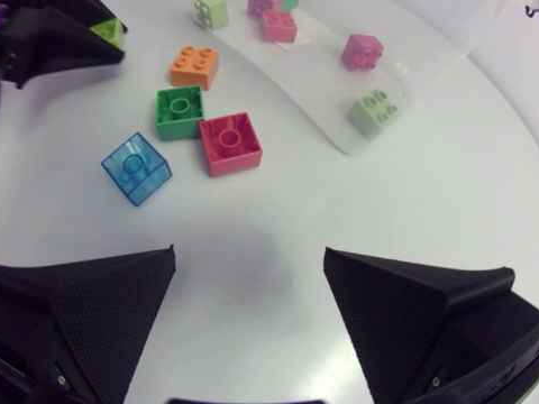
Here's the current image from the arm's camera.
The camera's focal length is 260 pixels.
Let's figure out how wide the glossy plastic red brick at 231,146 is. 33 mm
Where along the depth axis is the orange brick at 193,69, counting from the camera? 177 mm
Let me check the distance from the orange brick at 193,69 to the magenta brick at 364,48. 155 mm
